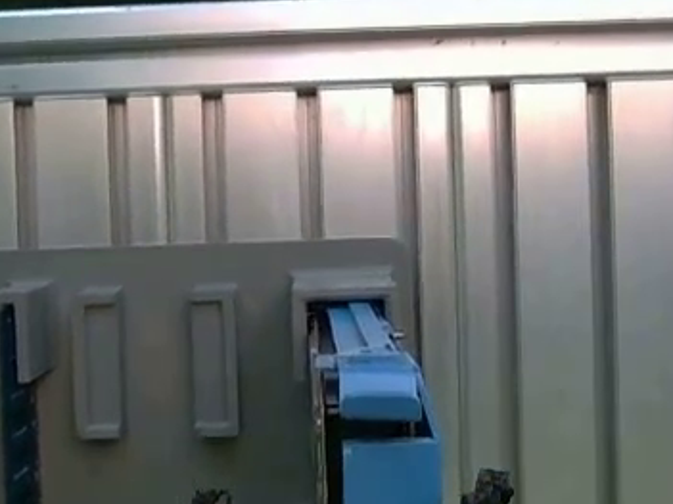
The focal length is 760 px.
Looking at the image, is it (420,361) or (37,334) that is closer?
(37,334)

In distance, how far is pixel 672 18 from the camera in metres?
0.311

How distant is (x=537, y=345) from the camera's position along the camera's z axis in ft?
1.052

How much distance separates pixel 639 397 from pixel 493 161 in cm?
11.5

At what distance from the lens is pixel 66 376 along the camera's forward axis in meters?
0.308

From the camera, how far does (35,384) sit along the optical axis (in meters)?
0.306

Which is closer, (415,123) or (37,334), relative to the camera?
(37,334)

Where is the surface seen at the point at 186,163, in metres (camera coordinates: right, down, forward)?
(-0.062, -0.037, 0.310)

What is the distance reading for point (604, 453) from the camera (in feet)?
1.072

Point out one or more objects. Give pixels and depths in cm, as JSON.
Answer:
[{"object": "upright disk", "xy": [388, 472], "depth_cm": 16.1}]

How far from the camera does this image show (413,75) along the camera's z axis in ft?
1.018

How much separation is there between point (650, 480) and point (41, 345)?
255mm

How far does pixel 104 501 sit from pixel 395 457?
196mm

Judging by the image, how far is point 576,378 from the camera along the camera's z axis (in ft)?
1.057

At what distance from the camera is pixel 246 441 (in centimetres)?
31.1

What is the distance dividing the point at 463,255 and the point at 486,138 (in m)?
0.049

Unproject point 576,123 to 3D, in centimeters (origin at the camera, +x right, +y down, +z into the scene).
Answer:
(9.8, -5.3, 31.4)
